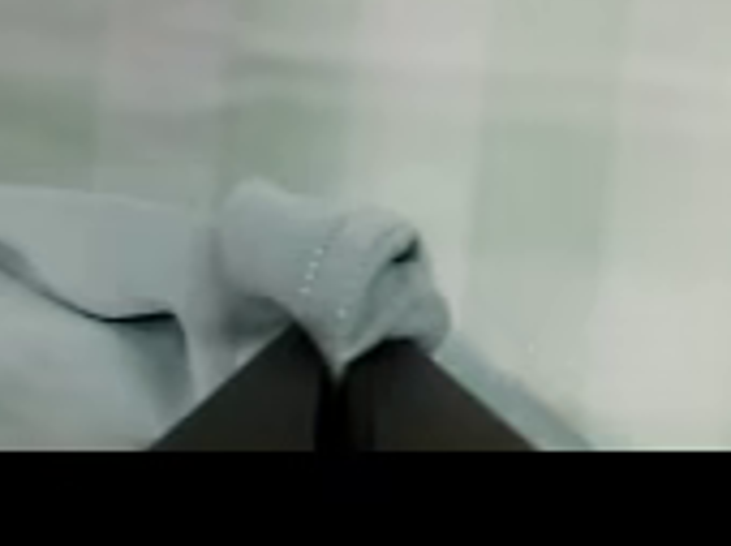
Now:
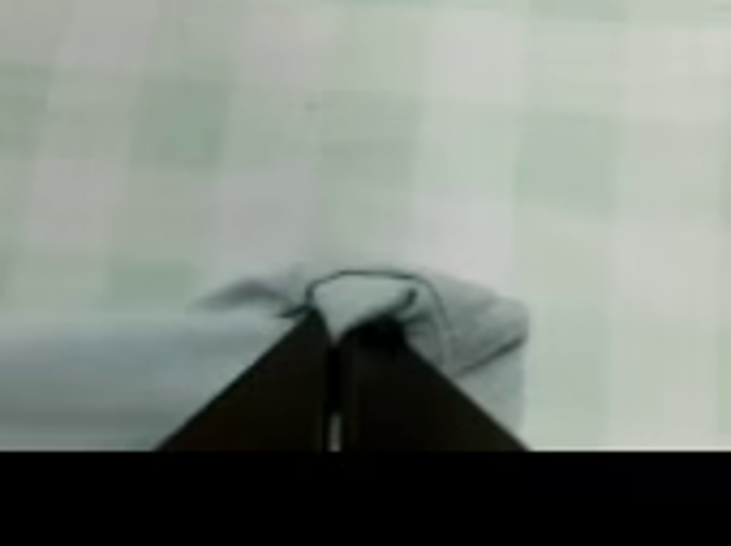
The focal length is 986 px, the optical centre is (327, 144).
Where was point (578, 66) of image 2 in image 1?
out of view
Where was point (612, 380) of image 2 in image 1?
out of view
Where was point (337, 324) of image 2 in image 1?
on the gripper
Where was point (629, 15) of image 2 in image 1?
out of view
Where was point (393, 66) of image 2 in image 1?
out of view
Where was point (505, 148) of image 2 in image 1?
out of view
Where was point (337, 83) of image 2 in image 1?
out of view
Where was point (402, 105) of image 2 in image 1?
out of view
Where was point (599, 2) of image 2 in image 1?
out of view
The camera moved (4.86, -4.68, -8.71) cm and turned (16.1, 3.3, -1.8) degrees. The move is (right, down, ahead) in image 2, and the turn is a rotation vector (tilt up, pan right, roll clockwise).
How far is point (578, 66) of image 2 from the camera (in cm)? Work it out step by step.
In image 1: out of view, so can't triangulate
Estimated depth ≈ 39.5 cm
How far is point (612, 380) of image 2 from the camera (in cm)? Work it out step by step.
In image 1: out of view, so can't triangulate
Estimated depth ≈ 36.7 cm
